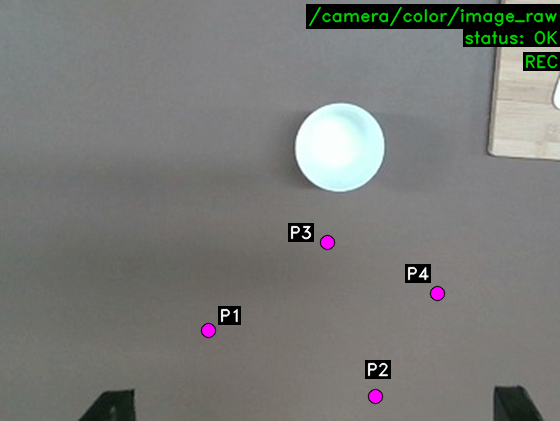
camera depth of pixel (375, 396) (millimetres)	647
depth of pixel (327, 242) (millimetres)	621
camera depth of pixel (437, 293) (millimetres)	619
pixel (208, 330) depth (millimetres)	650
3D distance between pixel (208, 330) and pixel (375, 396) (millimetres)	190
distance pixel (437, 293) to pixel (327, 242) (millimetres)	125
